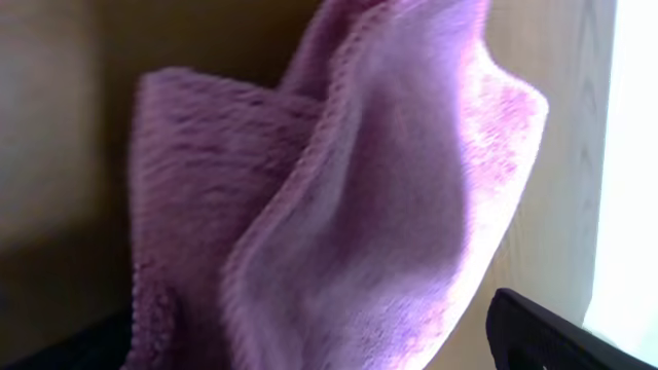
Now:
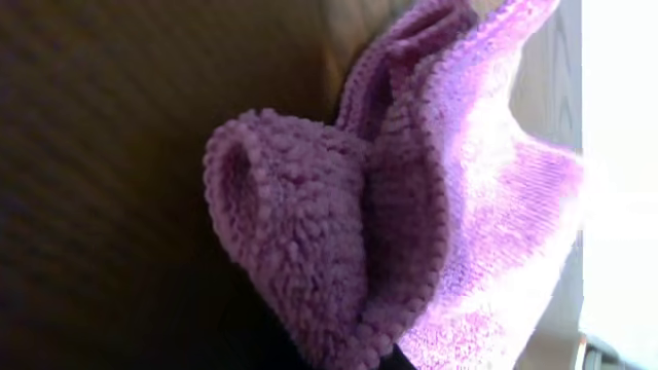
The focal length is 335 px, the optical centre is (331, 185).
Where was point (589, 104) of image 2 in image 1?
[618, 90]
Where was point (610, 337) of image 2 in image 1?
[616, 336]
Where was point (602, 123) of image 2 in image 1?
[630, 112]
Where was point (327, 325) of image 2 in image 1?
moved
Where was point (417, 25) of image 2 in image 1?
out of view
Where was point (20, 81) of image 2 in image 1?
out of view
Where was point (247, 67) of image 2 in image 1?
out of view
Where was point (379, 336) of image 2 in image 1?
on the gripper
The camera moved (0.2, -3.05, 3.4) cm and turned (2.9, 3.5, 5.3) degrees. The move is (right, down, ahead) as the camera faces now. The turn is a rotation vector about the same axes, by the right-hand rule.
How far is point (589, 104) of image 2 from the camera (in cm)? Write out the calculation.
Match in image 1: (618, 90)
Lens distortion: small
With the camera's turn undone = (618, 90) rotated by (-2.9, -3.5, -5.3) degrees = (572, 89)
Parallax in x = 572 - 589 = -17 px
Pixels from centre = 572 - 331 = 241 px
Depth = (focal length * move right - pixels from centre * move ahead) / parallax = (335 * 0.2 - 241 * 3.4) / (-17) = (67 - 819.4) / (-17) = -752.4 / (-17) = 44.3 cm
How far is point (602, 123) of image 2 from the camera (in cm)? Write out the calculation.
Match in image 1: (630, 112)
Lens distortion: small
With the camera's turn undone = (630, 112) rotated by (-2.9, -3.5, -5.3) degrees = (585, 108)
Parallax in x = 585 - 602 = -17 px
Pixels from centre = 585 - 331 = 254 px
Depth = (focal length * move right - pixels from centre * move ahead) / parallax = (335 * 0.2 - 254 * 3.4) / (-17) = (67 - 863.6) / (-17) = -796.6 / (-17) = 46.9 cm
